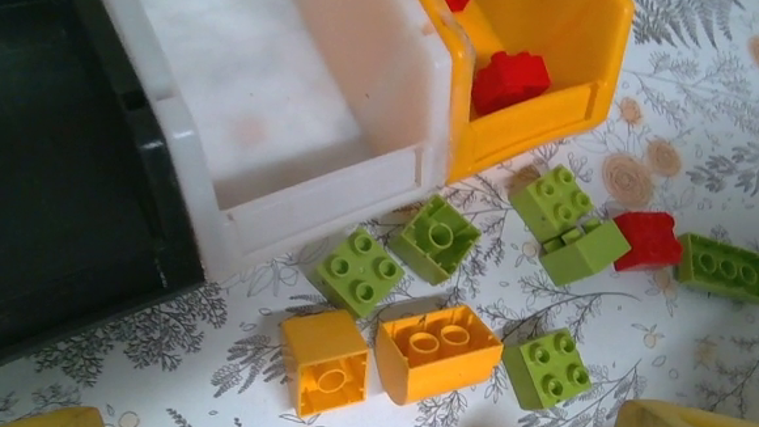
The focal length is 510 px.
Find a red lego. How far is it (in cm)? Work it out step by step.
Location: (647, 229)
Edges: (648, 212), (648, 269)
Size in pixels = 269 - 212 = 57 px
Actual size: about 3.3 cm
Distance from the camera = focal length * actual size / size in pixels = 510 * 3.3 / 57 = 29.5 cm
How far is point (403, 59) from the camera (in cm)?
22.6
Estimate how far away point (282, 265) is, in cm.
24.7
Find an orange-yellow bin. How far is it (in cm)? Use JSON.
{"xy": [550, 0], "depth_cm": 28.9}
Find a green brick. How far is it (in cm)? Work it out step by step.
Location: (547, 371)
Edges: (511, 383), (580, 358)
Size in pixels = sqrt((580 - 511)^2 + (383 - 358)^2) = 73 px
Actual size: about 3.7 cm
Distance from the camera = focal length * actual size / size in pixels = 510 * 3.7 / 73 = 25.8 cm
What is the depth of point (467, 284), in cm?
27.2
